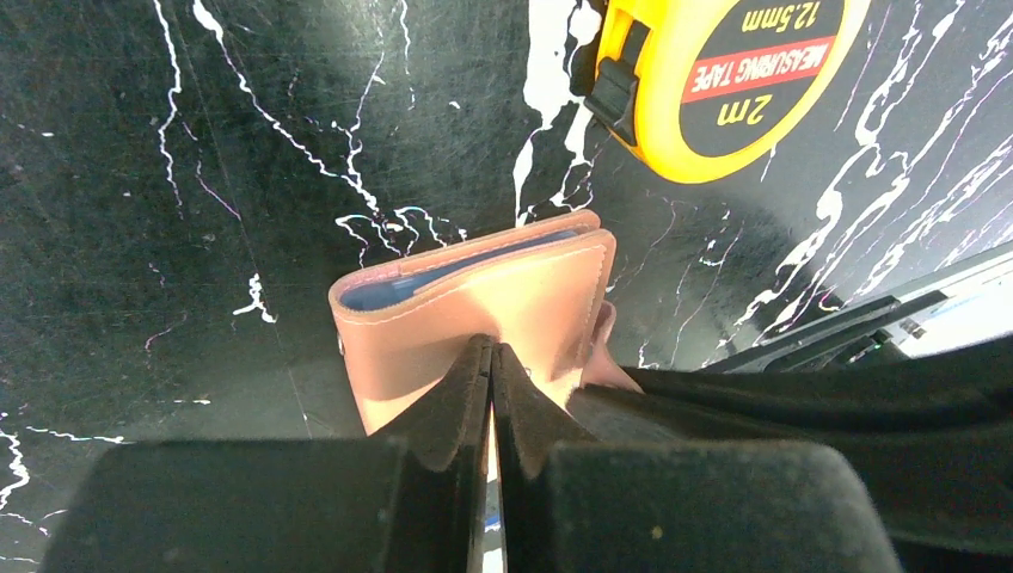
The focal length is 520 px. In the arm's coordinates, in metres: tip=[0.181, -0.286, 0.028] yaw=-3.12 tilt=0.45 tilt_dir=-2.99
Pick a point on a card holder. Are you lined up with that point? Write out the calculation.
Card holder: pixel (508, 285)
Going straight down, the gripper lands at: (470, 322)
Gap right in the image ≈ 0.006 m
Gap up in the image ≈ 0.024 m
Image right, in the arm's axes = (cos(yaw), sin(yaw)) = (cos(-3.12), sin(-3.12)) = (-1.000, -0.022)
Image up, in the arm's axes = (-sin(yaw), cos(yaw)) = (0.022, -1.000)
Move = gap right * image right + gap up * image up = 0.006 * (-1.000, -0.022) + 0.024 * (0.022, -1.000) = (-0.005, -0.024) m
Target = tip + move = (0.181, -0.286) + (-0.005, -0.024) = (0.176, -0.310) m
Distance to move = sqrt((-0.005)^2 + (-0.024)^2) = 0.025 m
Lined up (within 0.02 m)? 0.025 >= 0.02, so no
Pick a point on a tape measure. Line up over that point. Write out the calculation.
Tape measure: pixel (716, 66)
Going straight down, the gripper lands at: (470, 322)
Gap right in the image ≈ 0.044 m
Gap up in the image ≈ 0.078 m
Image right, in the arm's axes = (cos(yaw), sin(yaw)) = (cos(-3.12), sin(-3.12)) = (-1.000, -0.022)
Image up, in the arm's axes = (-sin(yaw), cos(yaw)) = (0.022, -1.000)
Move = gap right * image right + gap up * image up = 0.044 * (-1.000, -0.022) + 0.078 * (0.022, -1.000) = (-0.042, -0.079) m
Target = tip + move = (0.181, -0.286) + (-0.042, -0.079) = (0.139, -0.365) m
Distance to move = sqrt((-0.042)^2 + (-0.079)^2) = 0.089 m
Lined up before the move (within 0.02 m)? 0.089 >= 0.02, so no
